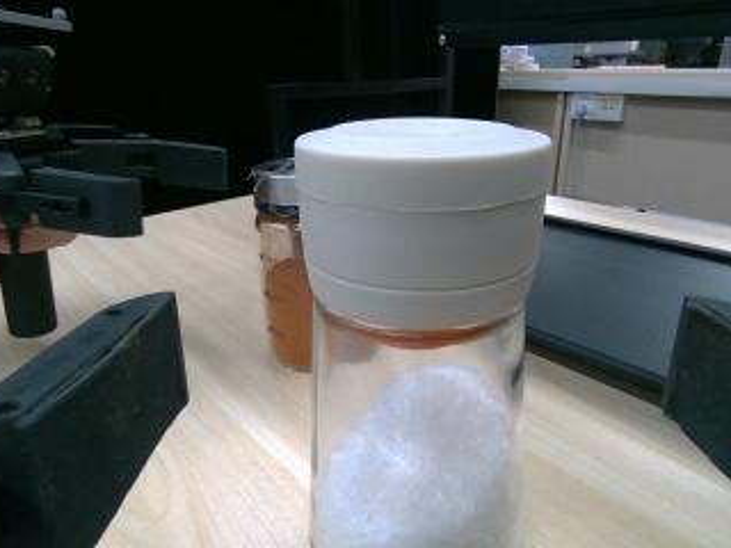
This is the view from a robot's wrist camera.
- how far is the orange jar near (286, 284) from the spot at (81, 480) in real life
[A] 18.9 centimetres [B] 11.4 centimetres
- A
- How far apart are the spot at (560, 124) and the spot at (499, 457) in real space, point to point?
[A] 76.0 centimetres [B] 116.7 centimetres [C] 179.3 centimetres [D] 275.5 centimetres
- C
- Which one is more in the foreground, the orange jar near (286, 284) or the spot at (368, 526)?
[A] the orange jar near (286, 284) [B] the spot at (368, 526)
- B
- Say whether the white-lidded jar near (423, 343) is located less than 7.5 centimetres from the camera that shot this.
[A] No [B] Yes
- A
